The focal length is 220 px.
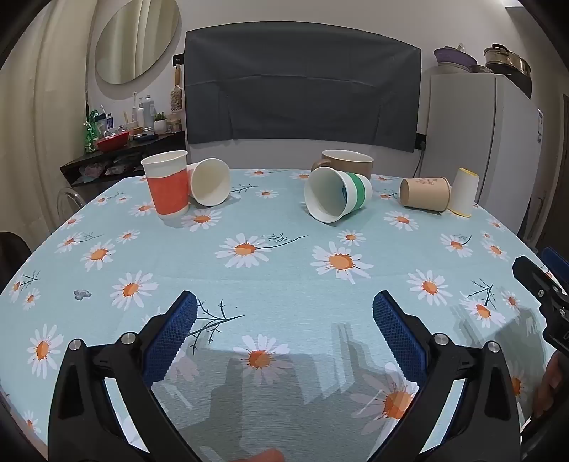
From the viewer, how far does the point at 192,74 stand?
76.9 centimetres

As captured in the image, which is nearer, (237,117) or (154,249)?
(154,249)

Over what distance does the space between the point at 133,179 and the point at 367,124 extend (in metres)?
0.99

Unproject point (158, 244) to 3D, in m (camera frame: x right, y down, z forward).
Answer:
(-0.154, 0.016, 0.239)

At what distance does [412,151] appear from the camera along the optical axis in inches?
38.07

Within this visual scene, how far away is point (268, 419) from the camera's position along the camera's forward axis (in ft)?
0.31

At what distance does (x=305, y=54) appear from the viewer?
29.13 inches

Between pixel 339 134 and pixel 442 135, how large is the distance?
1.752ft

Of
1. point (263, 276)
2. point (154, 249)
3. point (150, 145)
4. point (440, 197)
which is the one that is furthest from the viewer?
point (150, 145)

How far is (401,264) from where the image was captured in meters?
0.22

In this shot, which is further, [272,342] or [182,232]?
[182,232]

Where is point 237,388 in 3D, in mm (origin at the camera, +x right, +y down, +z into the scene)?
(-29, 100, 111)

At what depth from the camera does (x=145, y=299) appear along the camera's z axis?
0.544ft

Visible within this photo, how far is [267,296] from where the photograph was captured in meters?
0.18

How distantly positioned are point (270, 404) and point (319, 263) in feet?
0.48

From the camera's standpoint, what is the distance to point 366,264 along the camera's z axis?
221 millimetres

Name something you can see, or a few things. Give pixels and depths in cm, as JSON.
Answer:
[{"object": "brown ceramic mug", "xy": [350, 162], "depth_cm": 34.0}, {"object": "plain white cup", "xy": [210, 181], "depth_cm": 32.4}, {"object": "brown paper cup", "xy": [425, 194], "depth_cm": 32.6}, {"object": "daisy tablecloth", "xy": [285, 284], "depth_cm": 19.6}, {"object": "red-banded cup", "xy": [167, 187], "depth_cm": 26.6}, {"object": "green-banded cup", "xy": [338, 194], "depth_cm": 30.5}]

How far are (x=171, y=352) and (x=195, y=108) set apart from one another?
1.08 metres
